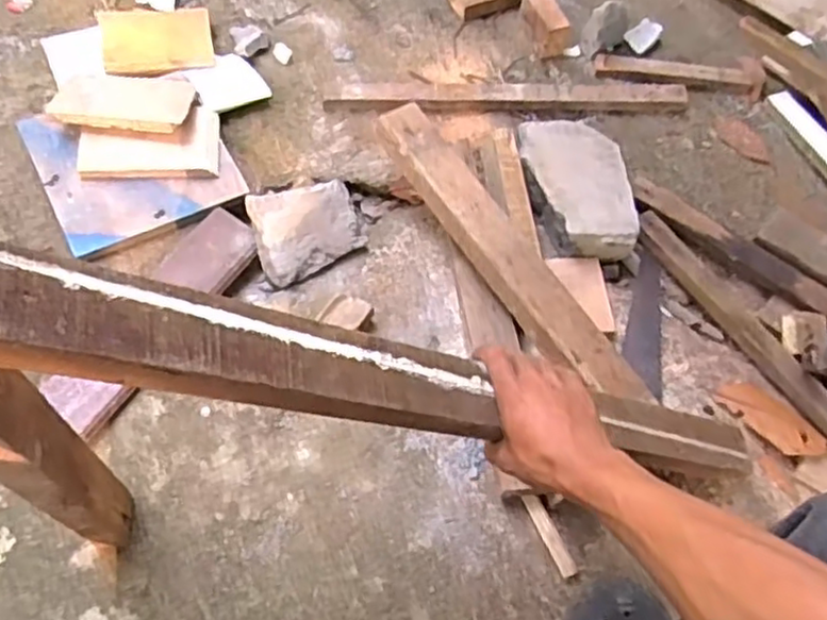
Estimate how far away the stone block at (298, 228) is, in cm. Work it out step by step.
Edges: (257, 253), (363, 225)
True size ≈ 14.6 cm
Size in pixels = sqrt((363 - 257)^2 + (253 - 225)^2) = 110 px
Focal length ≈ 730 px
Distance = focal length * true size / size in pixels = 730 * 14.6 / 110 = 96.9 cm
